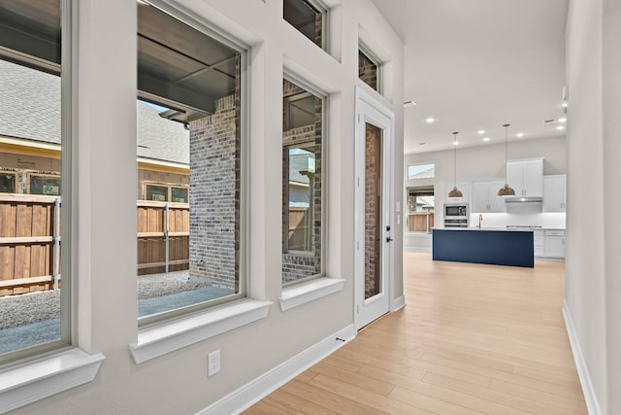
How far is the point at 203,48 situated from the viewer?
7.16 ft

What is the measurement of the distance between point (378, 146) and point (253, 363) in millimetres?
2649

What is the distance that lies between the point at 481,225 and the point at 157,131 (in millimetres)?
9964

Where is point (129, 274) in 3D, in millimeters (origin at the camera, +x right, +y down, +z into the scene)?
(-795, 294, 1553)

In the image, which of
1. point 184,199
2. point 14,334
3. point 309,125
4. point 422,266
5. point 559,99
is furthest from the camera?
point 422,266

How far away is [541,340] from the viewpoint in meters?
3.17

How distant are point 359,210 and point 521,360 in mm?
1755

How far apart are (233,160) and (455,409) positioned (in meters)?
2.03

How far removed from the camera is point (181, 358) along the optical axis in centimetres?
173

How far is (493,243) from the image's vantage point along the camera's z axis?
7.98 metres

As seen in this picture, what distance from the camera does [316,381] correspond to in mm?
2398

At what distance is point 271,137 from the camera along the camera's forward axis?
2314mm

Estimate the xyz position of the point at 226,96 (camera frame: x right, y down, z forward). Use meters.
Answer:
(-0.56, -0.73, 2.34)

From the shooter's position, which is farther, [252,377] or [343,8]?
[343,8]

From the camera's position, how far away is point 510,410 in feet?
6.73

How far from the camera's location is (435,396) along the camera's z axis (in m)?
2.22

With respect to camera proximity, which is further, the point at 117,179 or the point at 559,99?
the point at 559,99

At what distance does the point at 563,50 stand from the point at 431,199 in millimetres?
6987

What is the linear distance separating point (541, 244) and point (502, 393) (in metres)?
8.12

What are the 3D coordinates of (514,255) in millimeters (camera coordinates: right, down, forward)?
(4466, 1039, 7727)

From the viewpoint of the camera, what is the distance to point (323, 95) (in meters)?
3.08

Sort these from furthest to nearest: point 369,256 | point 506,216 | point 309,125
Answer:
point 506,216
point 369,256
point 309,125

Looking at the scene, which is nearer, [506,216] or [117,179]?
[117,179]
